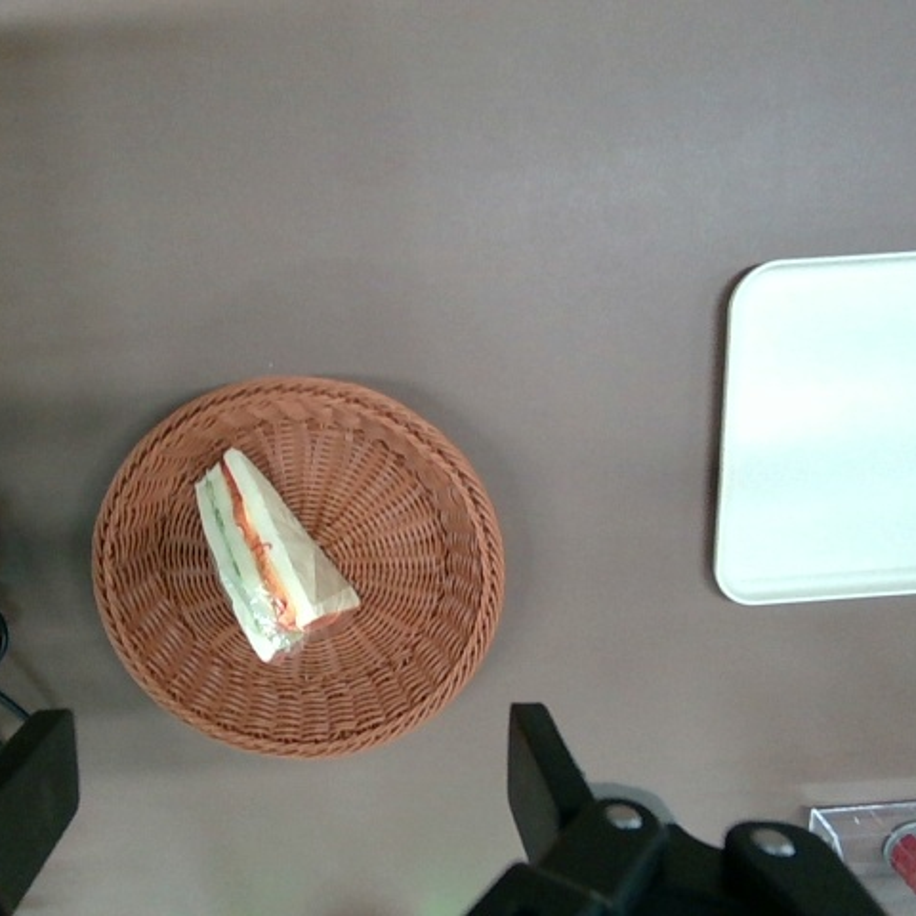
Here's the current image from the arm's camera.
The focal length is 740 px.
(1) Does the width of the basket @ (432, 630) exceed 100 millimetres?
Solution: yes
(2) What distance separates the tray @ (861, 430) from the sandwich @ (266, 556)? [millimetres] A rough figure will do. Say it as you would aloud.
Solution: four hundred fifty-one millimetres
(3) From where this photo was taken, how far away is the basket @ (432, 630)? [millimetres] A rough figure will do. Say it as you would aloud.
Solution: five hundred seventy-six millimetres
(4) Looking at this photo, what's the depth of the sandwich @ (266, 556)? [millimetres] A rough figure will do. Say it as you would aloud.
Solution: four hundred seventy-nine millimetres
